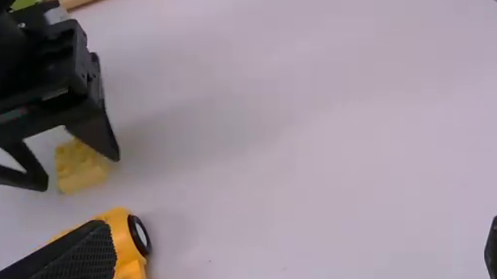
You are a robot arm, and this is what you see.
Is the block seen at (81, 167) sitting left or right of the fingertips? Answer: Should be left.
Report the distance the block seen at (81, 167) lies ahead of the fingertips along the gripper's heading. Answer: Something like 159 millimeters.
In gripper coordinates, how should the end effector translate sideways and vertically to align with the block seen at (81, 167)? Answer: Move 158 millimeters left and 95 millimeters down.
